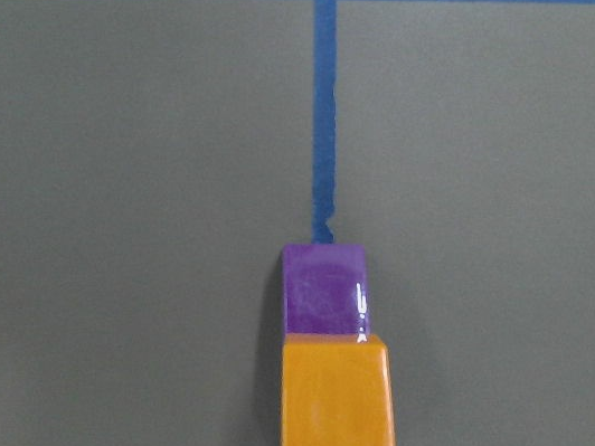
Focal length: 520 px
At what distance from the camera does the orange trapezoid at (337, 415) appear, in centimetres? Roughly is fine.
About 14 centimetres.
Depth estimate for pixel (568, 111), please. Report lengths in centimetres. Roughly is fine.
About 22 centimetres.
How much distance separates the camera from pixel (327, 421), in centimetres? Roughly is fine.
About 14 centimetres.
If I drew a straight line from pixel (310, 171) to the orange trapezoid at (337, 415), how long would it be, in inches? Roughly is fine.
About 4 inches.
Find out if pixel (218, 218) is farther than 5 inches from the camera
Yep.
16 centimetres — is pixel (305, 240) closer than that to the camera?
Nope.
